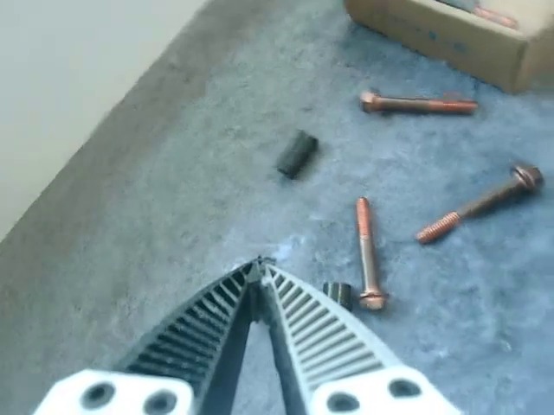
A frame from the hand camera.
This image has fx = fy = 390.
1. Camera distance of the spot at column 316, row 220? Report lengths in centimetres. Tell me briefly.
The distance between the lens and the spot at column 316, row 220 is 27.8 cm.
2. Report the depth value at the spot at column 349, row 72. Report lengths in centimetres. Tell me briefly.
Measured from the camera, the spot at column 349, row 72 is 31.1 cm away.
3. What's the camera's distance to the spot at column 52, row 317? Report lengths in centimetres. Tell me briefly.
Measured from the camera, the spot at column 52, row 317 is 36.6 cm away.
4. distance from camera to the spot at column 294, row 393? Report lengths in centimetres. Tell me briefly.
The depth of the spot at column 294, row 393 is 8.3 cm.
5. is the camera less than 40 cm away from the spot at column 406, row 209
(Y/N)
Y.
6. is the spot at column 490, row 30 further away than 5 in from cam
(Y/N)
Y.
